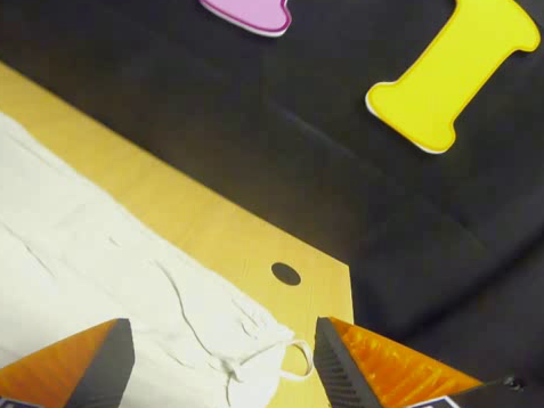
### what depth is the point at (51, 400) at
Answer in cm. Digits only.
7.4

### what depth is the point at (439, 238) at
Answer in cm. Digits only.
64.0

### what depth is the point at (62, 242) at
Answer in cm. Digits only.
37.1

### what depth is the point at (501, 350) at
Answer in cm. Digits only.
52.4

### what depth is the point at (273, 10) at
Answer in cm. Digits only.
44.0

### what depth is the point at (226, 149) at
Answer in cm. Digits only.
60.7

